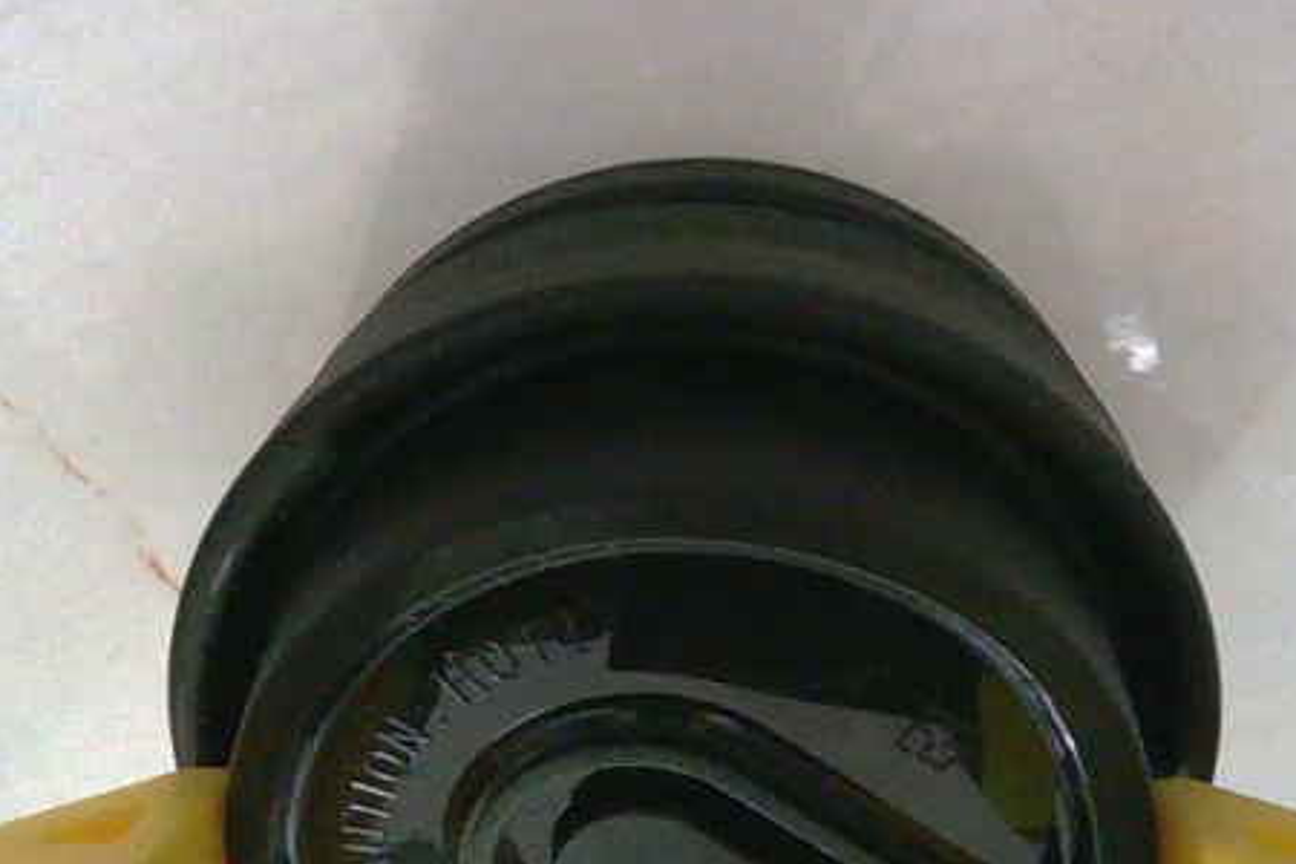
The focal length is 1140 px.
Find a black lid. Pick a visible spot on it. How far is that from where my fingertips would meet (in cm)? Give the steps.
Where the fingertips would meet: at (693, 834), depth: about 9.4 cm
Black lid: at (692, 658), depth: about 7.8 cm
Forward = object depth - fingertip depth = 7.8 - 9.4 = -1.6 cm
Right of the fingertips: about 0.0 cm
Down from the fingertips: about -1.8 cm
Distance = sqrt(forward^2 + right^2 + down^2) = sqrt((-1.6)^2 + 0.0^2 + (-1.8)^2) = 2.4 cm
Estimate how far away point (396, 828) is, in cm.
8.5
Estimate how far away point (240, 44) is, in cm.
10.4
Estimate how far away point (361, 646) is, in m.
0.08
